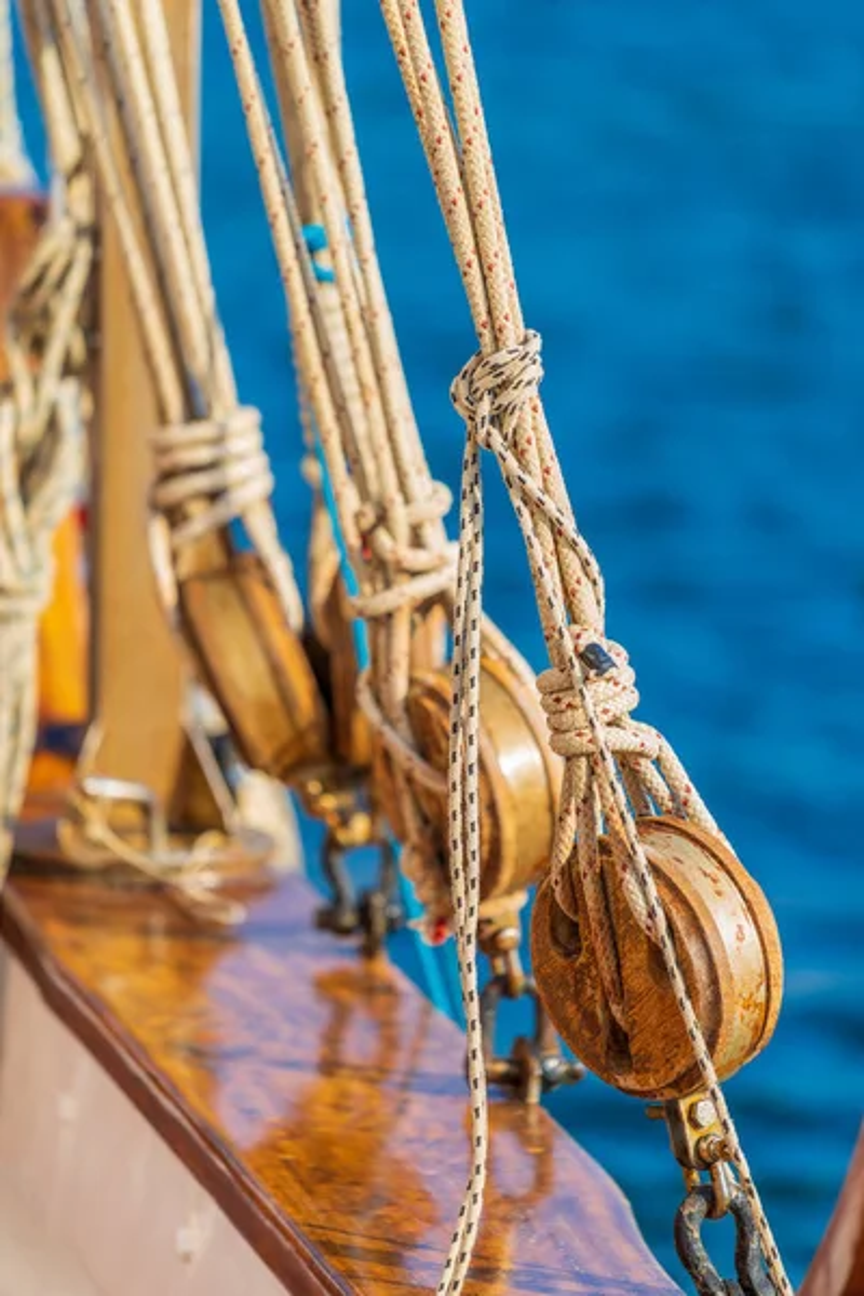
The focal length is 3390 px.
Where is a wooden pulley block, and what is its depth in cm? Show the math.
Position in the image: (649, 1001)
Edge pixels: (599, 1074), (733, 856)
Apparent size = sqrt((733 - 599)^2 + (1074 - 856)^2) = 256 px
Real size ≈ 11.4 cm
Depth = focal length * real size / apparent size = 3390 * 11.4 / 256 = 151.0 cm
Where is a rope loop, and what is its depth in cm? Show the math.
Position in the image: (210, 471)
Edge pixels: (169, 523), (258, 411)
Apparent size = sqrt((258 - 169)^2 + (523 - 411)^2) = 143 px
Real size ≈ 8.2 cm
Depth = focal length * real size / apparent size = 3390 * 8.2 / 143 = 194.4 cm
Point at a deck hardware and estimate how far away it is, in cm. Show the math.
Position in the image: (532, 1050)
Edge pixels: (491, 923), (538, 1100)
Apparent size = sqrt((538 - 491)^2 + (1100 - 923)^2) = 183 px
Real size ≈ 9.4 cm
Depth = focal length * real size / apparent size = 3390 * 9.4 / 183 = 174.1 cm
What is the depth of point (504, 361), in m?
1.511
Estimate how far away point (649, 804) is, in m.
1.560
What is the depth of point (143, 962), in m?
1.986
